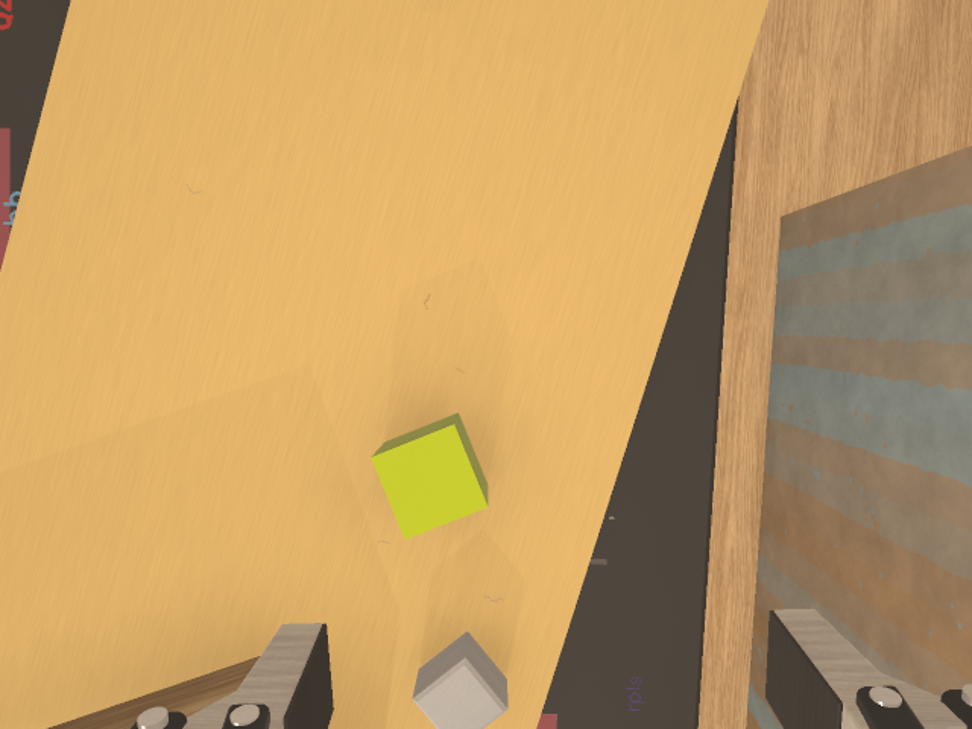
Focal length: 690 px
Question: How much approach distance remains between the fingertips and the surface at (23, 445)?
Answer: Roughly 0.094 m.

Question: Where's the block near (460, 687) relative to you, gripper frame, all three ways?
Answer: Left by 0.021 m, then down by 0.051 m, then forward by 0.062 m.

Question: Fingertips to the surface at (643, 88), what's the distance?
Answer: Roughly 0.176 m.

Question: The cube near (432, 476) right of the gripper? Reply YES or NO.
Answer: NO.

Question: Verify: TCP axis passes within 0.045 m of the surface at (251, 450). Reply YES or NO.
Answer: NO.

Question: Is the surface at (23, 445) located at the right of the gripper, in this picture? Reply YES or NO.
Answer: NO.

